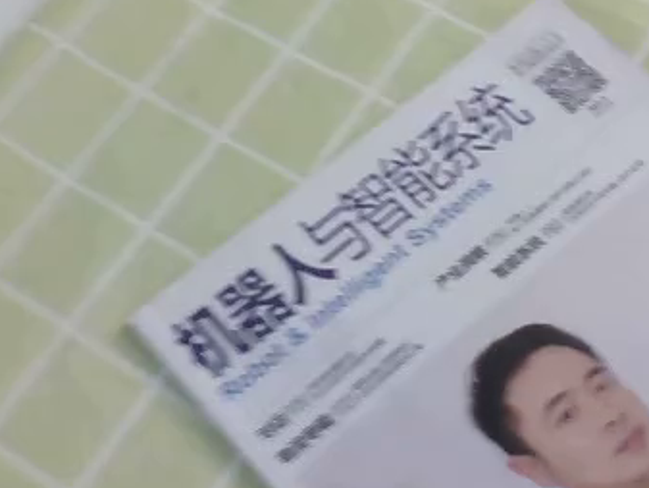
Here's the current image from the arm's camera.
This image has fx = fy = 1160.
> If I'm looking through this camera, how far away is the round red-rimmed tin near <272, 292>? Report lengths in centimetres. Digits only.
round red-rimmed tin not visible
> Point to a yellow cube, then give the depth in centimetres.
no yellow cube in this image
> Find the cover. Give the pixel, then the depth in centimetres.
<476, 271>, 44.4 cm
